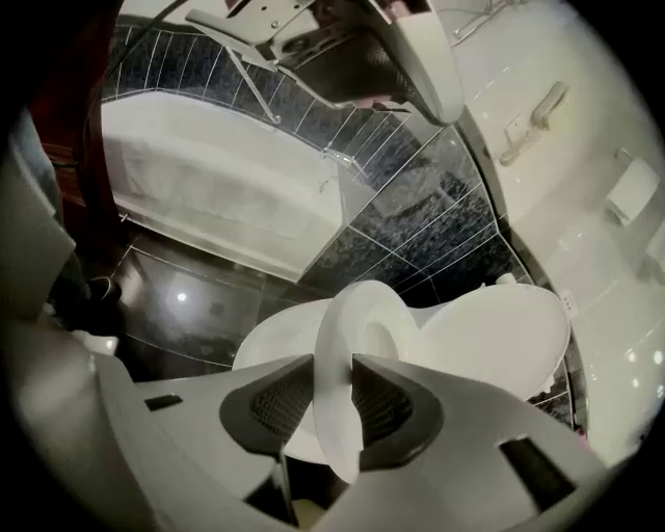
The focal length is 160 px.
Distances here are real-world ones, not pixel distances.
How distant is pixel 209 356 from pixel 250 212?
52.1 cm

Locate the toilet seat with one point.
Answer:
[349, 333]

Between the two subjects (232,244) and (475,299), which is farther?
(232,244)

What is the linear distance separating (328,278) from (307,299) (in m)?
0.151

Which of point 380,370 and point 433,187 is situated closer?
point 380,370

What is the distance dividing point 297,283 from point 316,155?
0.800 metres

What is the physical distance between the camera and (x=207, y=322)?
1.527 ft

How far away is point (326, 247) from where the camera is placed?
0.593 meters

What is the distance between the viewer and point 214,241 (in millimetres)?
544

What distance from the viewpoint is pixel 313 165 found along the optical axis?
2.525 feet

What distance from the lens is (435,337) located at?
41.2 centimetres

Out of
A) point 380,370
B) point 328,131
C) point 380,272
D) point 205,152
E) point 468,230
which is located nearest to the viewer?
point 380,370

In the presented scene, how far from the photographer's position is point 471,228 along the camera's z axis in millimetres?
494

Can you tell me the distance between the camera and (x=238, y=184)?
390 mm

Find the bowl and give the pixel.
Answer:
[272,347]

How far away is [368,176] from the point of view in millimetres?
497

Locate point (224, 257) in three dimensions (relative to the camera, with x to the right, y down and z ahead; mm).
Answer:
(-472, -52, 603)

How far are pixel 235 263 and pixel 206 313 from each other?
246 mm

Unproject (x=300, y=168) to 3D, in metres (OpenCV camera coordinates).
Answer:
(-0.161, -0.495, 0.689)
